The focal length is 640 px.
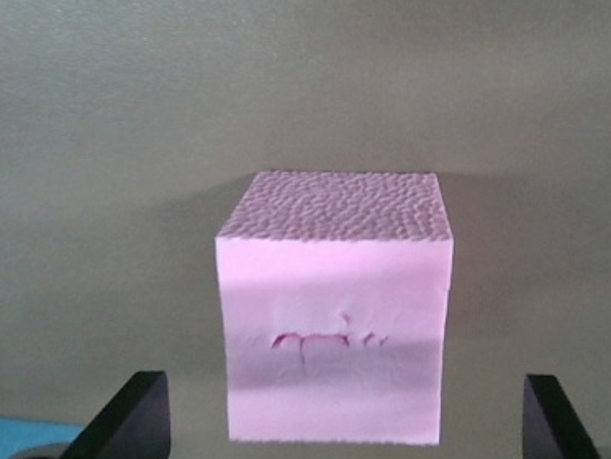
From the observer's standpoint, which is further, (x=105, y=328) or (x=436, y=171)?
(x=105, y=328)

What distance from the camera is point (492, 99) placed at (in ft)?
0.669

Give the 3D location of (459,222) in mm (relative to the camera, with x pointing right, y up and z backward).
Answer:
(55, 3, -221)

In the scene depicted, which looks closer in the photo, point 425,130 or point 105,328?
point 425,130

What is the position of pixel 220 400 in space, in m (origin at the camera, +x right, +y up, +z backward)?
(-0.032, -0.066, -0.259)

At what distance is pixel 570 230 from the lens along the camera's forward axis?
0.219 m

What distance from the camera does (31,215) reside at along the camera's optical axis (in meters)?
0.236

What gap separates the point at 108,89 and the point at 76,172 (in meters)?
0.032

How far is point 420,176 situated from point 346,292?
63 mm

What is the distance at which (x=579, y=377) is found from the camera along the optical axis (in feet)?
0.790

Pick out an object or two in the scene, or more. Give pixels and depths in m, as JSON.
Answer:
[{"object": "pink foam cube", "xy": [334, 304], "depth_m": 0.171}]

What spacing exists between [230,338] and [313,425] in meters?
0.035

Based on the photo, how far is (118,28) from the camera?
8.19 inches

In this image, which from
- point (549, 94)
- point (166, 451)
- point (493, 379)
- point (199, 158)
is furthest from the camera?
point (493, 379)

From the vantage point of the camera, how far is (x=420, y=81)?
204mm

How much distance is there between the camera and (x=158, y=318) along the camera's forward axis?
0.811 feet

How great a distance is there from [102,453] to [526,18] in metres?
0.167

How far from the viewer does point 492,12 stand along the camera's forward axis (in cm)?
19.4
